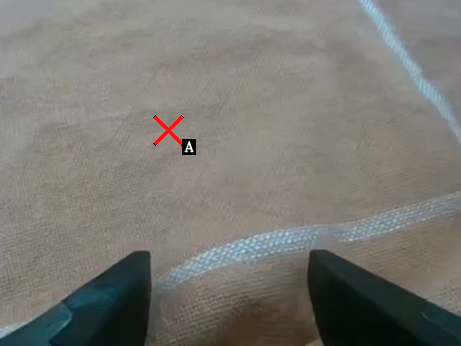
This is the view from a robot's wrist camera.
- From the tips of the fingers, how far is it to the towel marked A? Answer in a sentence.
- The gap from the gripper tips to the towel marked A is around 0.052 m.
